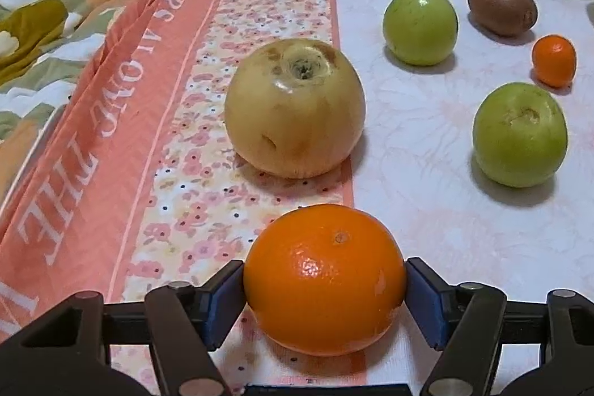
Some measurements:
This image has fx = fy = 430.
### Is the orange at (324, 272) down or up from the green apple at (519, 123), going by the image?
down

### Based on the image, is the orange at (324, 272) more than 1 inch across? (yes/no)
yes

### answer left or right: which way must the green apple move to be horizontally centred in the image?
left

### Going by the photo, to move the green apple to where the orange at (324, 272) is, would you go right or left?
left

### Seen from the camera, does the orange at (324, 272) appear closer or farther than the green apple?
closer

